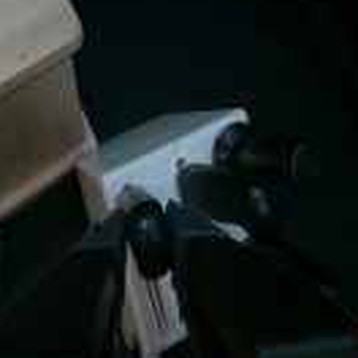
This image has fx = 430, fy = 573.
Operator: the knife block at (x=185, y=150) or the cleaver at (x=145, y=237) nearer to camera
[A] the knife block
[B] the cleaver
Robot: [B] the cleaver
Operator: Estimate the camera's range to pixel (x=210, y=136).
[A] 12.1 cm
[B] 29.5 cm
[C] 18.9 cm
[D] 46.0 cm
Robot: [C] 18.9 cm
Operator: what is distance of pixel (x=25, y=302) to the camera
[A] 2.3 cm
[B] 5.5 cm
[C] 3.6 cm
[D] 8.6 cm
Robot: [D] 8.6 cm
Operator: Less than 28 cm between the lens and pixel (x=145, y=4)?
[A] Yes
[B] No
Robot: [B] No
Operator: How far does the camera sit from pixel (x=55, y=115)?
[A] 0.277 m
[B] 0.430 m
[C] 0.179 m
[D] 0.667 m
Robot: [A] 0.277 m
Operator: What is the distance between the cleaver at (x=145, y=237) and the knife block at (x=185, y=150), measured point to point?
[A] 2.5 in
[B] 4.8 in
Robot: [A] 2.5 in
